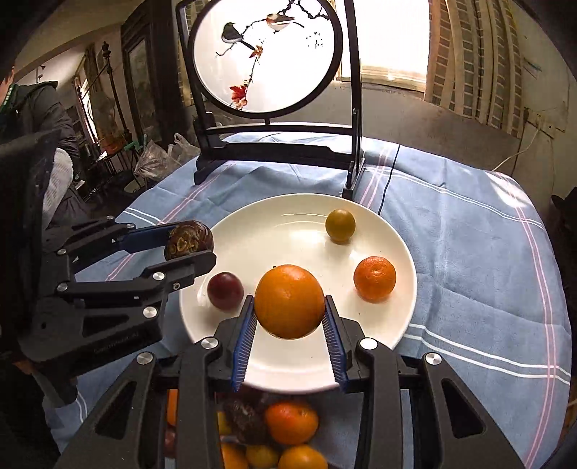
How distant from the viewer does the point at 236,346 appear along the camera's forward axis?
0.078 meters

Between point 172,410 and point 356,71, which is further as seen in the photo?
point 356,71

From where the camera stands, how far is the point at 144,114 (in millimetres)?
1214

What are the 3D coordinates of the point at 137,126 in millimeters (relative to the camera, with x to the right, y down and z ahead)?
(-1291, -1012, 1353)

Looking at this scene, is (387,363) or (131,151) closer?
(387,363)

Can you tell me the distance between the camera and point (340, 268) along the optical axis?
253mm

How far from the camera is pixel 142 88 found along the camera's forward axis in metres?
1.048

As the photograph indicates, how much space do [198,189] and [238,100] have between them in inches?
8.02

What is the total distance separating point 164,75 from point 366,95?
4.146 ft

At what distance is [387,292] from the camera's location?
199 mm

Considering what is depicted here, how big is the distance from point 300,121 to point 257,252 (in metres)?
0.998

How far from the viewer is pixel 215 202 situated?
381mm

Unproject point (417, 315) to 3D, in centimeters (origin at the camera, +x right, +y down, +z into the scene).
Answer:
(13.5, 7.4, 19.9)

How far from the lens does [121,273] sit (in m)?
0.285

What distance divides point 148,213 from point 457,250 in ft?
1.841

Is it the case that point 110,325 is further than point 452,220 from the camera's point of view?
No

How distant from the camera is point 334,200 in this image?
0.984ft

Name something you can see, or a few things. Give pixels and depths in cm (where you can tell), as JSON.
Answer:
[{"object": "dark jacket", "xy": [36, 115]}, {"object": "blue tablecloth", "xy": [468, 252], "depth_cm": 24.4}, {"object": "dark red fruit", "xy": [225, 290], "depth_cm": 20.9}, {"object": "green-yellow fruit", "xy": [340, 225], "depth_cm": 26.3}, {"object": "large orange", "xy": [289, 301], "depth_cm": 10.2}]
